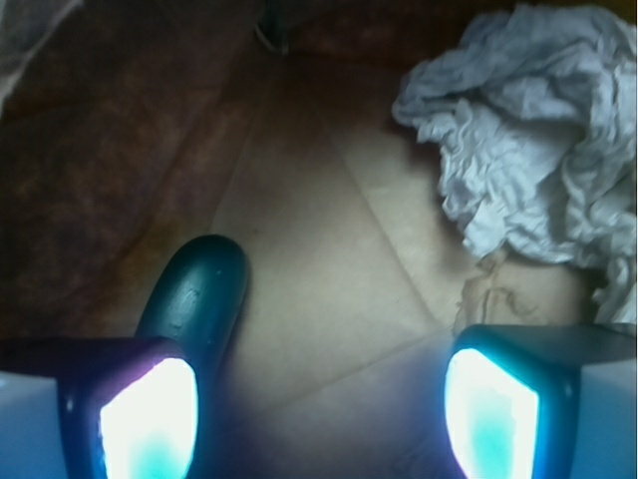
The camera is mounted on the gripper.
From where this photo was taken, how far away is the plastic pickle at <193, 294>?
Answer: 10.6 cm
Along the viewing direction, how far away is point <337, 218>?
Answer: 12.9 cm
Looking at this photo, what's the depth of point <551, 113>?
Answer: 9.6 cm
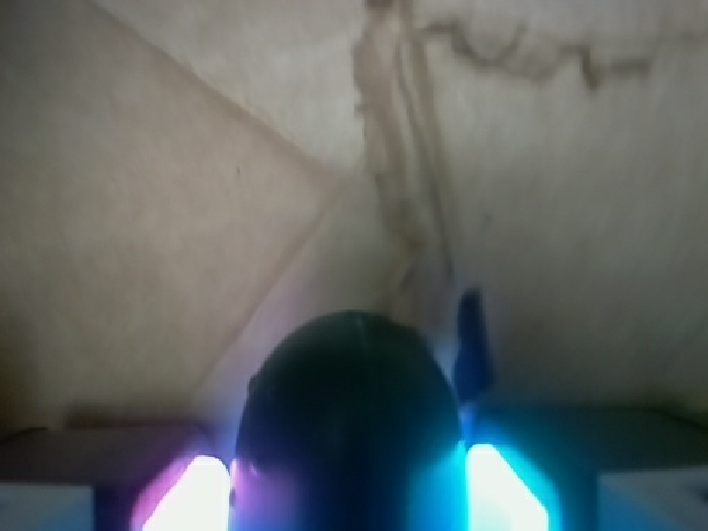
From where this photo was taken, how far away is point <361, 228>?
Answer: 8.0 cm
Along the viewing direction, how far away is point <73, 2>?
Answer: 7.8 cm
Looking at this photo, what's the depth of point <231, 396>?
Answer: 8.3 cm
